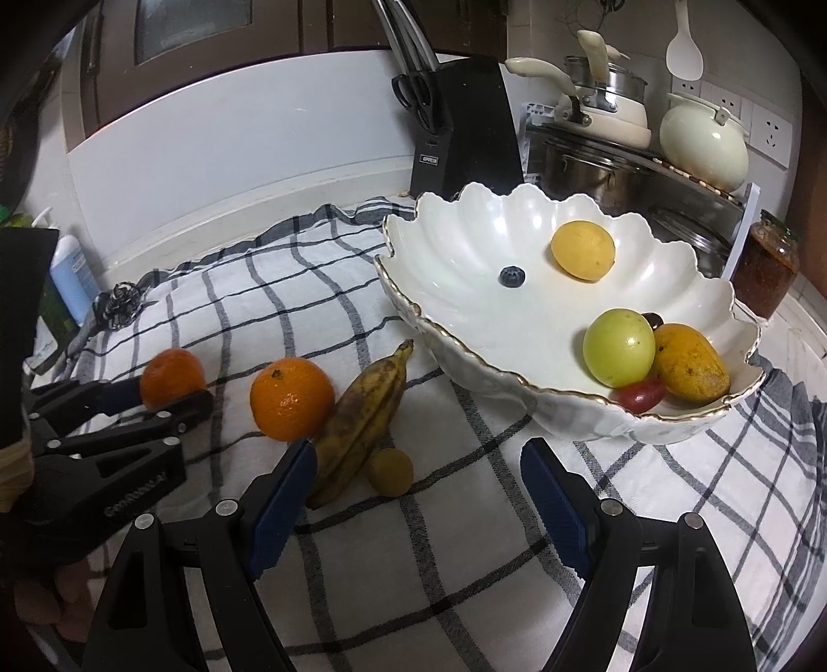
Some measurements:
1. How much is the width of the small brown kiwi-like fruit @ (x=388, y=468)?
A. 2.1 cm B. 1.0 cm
A.
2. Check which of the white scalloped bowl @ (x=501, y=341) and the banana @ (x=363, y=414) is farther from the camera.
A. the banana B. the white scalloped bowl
B.
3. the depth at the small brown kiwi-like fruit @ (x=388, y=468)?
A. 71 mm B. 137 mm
B.
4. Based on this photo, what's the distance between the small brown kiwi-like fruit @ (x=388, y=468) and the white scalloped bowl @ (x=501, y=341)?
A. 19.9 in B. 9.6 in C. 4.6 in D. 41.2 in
C.
